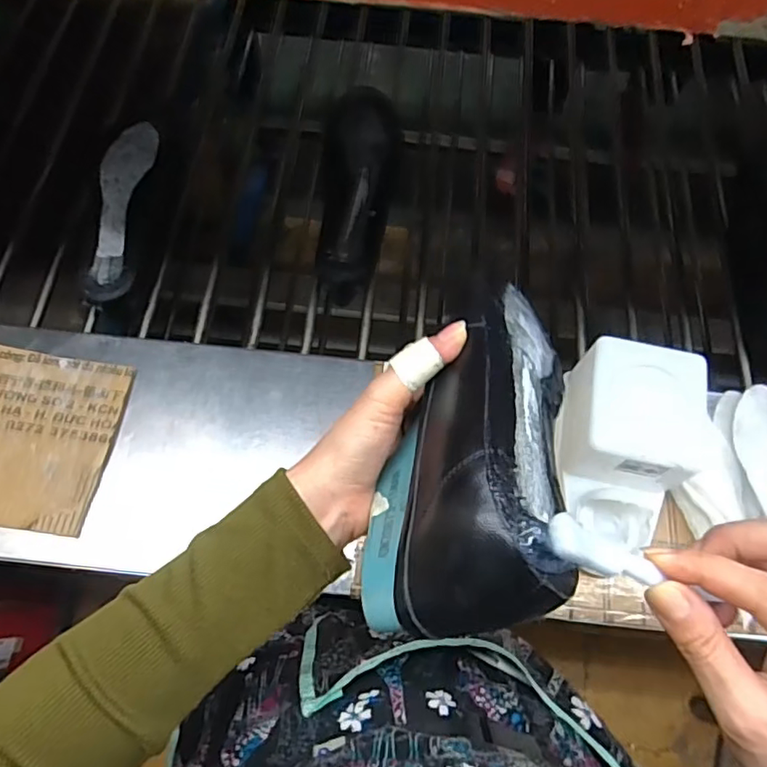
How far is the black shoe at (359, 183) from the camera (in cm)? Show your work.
Edges: (366, 86), (343, 306)
True size across the line of sight: about 26.9 cm
Size in the image = sqrt((366 - 343)^2 + (306 - 86)^2) = 221 px
Focal length: about 570 px
Distance from the camera = focal length * true size / size in the image = 570 * 26.9 / 221 = 69.4 cm
